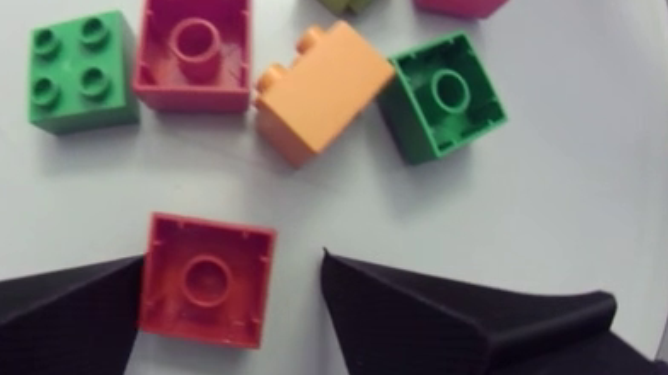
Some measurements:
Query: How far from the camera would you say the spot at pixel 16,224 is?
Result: Roughly 9.6 cm from the viewpoint.
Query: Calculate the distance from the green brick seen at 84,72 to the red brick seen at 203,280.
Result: Looks like 6.7 cm.
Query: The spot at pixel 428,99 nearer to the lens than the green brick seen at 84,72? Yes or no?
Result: No
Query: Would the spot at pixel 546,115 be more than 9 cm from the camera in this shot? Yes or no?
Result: Yes
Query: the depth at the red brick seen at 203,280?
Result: The camera is 9.7 cm from the red brick seen at 203,280.
